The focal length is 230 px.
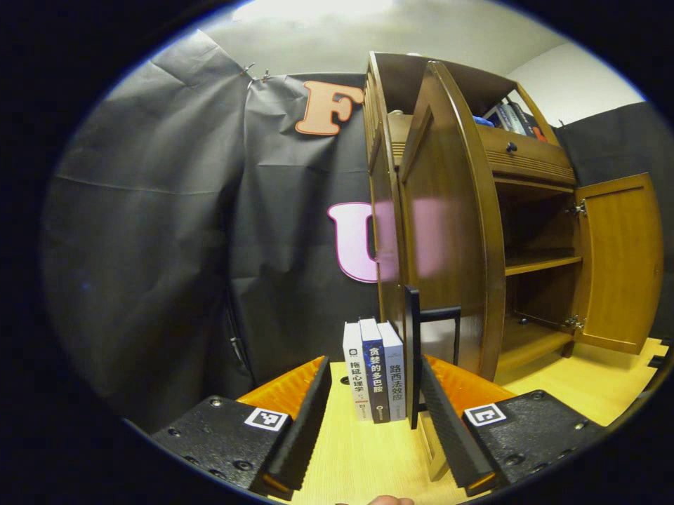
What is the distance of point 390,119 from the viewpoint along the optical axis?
0.355m

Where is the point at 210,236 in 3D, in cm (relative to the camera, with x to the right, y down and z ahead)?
(-29.4, -4.3, 46.2)

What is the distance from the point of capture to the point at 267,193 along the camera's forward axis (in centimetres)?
61.4

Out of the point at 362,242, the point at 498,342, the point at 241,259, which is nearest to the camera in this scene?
the point at 498,342

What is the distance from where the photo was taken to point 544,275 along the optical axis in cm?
50.7

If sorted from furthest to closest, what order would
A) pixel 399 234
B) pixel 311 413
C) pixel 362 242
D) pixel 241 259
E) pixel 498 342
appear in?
pixel 362 242
pixel 241 259
pixel 399 234
pixel 498 342
pixel 311 413

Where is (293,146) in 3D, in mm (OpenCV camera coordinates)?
(-157, -395, 663)

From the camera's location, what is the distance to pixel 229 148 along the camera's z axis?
513 millimetres

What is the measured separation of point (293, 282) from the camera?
64.8 centimetres

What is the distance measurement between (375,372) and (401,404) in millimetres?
125

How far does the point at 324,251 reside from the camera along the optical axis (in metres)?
0.701

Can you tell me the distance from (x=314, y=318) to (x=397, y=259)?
0.414 meters

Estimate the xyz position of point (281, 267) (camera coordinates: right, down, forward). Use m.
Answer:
(-0.159, 0.048, 0.623)

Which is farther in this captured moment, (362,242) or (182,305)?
(362,242)

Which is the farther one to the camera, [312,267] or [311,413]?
[312,267]

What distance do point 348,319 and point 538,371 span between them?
0.628 meters

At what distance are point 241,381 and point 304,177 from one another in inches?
28.71

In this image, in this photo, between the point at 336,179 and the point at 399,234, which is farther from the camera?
the point at 336,179

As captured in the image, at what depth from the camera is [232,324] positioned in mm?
535

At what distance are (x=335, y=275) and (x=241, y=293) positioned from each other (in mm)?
299

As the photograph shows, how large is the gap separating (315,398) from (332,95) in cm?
98.7

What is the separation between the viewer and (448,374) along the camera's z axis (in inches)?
3.74

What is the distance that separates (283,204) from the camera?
25.04 inches
